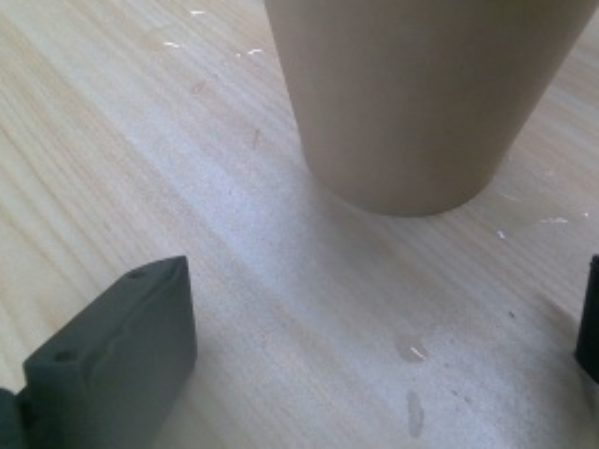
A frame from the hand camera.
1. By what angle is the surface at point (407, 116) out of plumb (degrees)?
about 5°
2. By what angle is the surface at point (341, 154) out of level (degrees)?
about 85°
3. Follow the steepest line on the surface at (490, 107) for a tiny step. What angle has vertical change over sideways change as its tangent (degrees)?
about 83°
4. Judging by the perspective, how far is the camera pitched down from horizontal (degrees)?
about 58°
